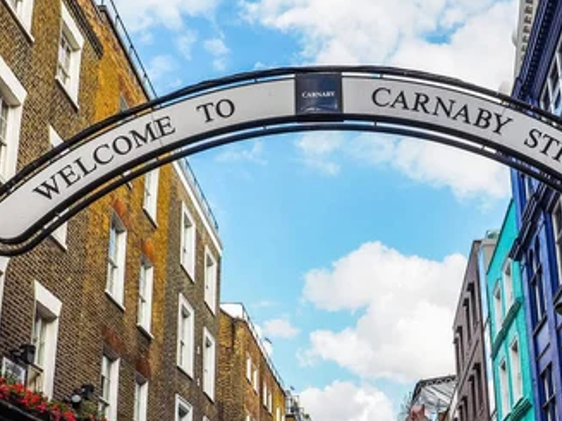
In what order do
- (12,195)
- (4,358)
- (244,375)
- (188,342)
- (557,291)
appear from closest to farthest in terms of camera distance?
(12,195)
(4,358)
(557,291)
(188,342)
(244,375)

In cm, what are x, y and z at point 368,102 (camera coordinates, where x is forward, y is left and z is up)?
(1157, -113, 139)

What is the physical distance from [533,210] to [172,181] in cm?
1009

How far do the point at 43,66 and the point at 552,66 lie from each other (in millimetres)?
12584

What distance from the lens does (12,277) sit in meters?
14.5

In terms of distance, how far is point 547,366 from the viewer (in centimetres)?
2359

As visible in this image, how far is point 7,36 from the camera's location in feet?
48.6

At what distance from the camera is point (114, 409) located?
760 inches

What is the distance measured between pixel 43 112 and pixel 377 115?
284 inches

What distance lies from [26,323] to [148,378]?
7467mm

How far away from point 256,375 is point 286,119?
30.0m

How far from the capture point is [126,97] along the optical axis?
21988 millimetres

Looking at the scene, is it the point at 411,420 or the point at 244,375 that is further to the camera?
the point at 411,420

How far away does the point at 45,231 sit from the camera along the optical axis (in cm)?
1137

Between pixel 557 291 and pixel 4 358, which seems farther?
pixel 557 291

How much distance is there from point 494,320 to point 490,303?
739 millimetres

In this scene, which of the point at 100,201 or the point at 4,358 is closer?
the point at 4,358

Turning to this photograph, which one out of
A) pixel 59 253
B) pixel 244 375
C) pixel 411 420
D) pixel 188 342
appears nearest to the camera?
pixel 59 253

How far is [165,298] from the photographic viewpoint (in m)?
24.2

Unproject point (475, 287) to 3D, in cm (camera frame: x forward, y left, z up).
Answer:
(3804, -829, -330)

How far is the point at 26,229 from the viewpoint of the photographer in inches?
439

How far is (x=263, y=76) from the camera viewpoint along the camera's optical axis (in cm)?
1169

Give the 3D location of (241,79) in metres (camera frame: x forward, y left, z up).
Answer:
(11.70, 0.50, 1.68)
